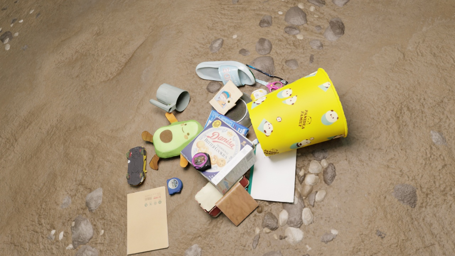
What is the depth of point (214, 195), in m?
1.018
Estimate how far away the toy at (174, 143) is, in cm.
117.5
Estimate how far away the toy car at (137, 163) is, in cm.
119.2
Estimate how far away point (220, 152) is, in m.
1.048
